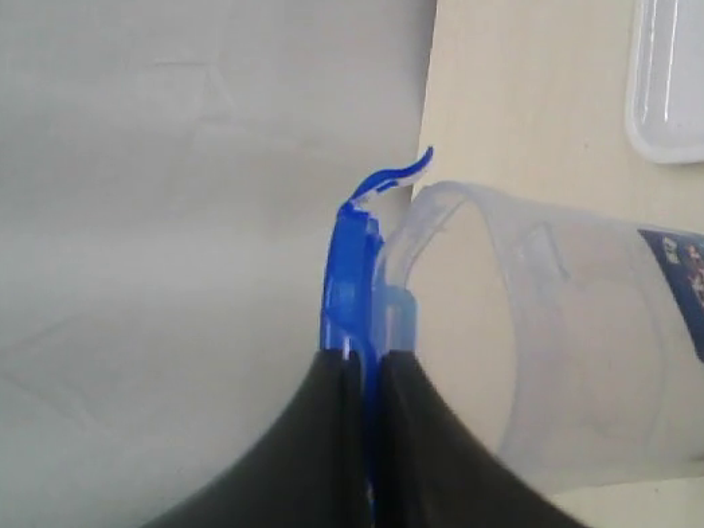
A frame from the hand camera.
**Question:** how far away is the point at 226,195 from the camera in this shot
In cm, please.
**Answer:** 52.9

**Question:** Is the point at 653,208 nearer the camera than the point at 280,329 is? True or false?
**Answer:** True.

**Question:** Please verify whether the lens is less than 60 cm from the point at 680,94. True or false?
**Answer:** True.

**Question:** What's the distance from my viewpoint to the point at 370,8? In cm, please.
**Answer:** 56.0

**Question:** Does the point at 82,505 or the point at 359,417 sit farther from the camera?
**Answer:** point at 82,505

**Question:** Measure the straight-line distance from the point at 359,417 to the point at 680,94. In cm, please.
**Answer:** 28.0

